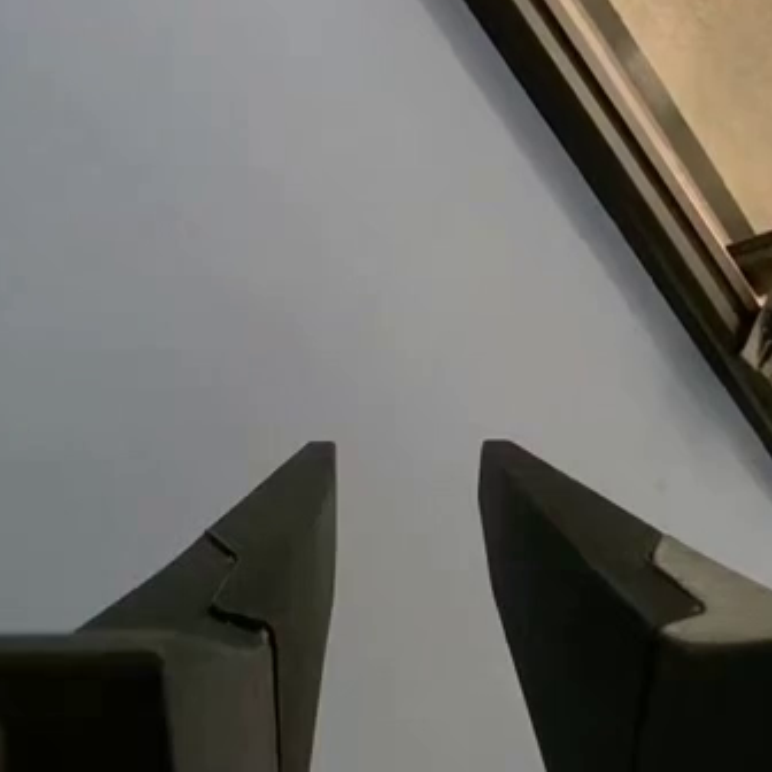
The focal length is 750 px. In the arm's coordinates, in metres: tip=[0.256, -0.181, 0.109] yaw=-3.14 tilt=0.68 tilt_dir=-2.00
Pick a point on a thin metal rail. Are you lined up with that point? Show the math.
Thin metal rail: pixel (612, 141)
Going straight down, the gripper lands at: (265, 515)
Error right in the picture ≈ 0.120 m
Error up in the picture ≈ 0.135 m
Picture right, in the arm's axes = (cos(yaw), sin(yaw)) = (cos(-3.14), sin(-3.14)) = (-1.000, -0.002)
Picture up, in the arm's axes = (-sin(yaw), cos(yaw)) = (0.002, -1.000)
Move = error right × picture right + error up × picture up = 0.120 × (-1.000, -0.002) + 0.135 × (0.002, -1.000) = (-0.120, -0.135) m
New position = tip + move = (0.256, -0.181) + (-0.120, -0.135) = (0.136, -0.316) m
Distance to move = √((-0.120)² + (-0.135)²) = 0.181 m
Lined up (within 0.02 m)? 0.181 ≥ 0.02, so no
